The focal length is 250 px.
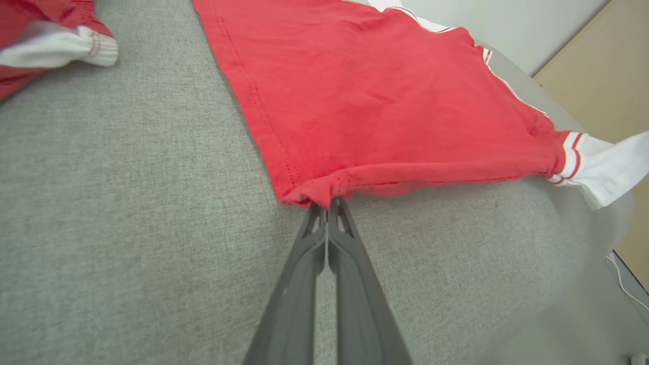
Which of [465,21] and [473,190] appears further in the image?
[465,21]

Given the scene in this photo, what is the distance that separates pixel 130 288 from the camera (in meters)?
0.096

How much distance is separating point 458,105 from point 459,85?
4.4 cm

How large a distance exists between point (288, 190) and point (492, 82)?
36.0 cm

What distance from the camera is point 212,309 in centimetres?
10.5

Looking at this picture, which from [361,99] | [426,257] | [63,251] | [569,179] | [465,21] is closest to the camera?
[63,251]

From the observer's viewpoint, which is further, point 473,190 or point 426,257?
point 473,190

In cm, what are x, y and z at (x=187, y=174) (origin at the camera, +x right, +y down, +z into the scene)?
(-7.1, -1.0, 12.3)

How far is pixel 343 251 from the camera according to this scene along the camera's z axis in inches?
2.95

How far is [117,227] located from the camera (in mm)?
102

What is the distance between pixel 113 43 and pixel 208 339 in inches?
6.31

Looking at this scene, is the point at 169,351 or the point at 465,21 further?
the point at 465,21

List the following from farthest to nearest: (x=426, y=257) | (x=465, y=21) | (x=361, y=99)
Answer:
(x=465, y=21), (x=361, y=99), (x=426, y=257)

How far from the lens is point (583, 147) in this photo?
0.262 meters

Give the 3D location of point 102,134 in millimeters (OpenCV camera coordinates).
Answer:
(-110, -29, 115)

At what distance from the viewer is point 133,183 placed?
11.2 cm

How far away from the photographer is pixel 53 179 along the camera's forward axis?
9.9cm

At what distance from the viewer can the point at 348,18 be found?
275 mm

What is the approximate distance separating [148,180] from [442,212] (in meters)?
0.184

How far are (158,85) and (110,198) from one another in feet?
0.244

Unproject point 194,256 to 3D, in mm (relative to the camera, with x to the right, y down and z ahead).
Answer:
(-60, 28, 110)

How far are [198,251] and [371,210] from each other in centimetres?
10.1

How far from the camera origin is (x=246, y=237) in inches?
4.81
